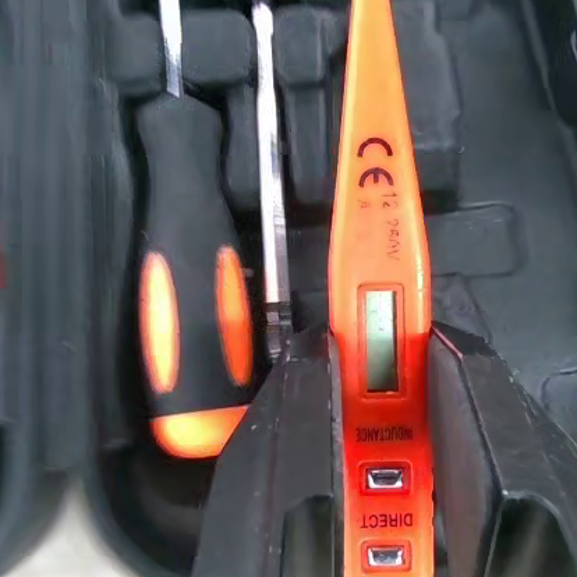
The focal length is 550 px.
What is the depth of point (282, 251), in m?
0.126
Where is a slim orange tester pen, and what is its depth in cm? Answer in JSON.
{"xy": [374, 241], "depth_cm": 9.0}
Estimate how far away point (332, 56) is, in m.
0.133
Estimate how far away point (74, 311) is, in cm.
11.6
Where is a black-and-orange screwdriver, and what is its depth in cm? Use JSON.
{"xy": [188, 353], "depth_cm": 11.5}
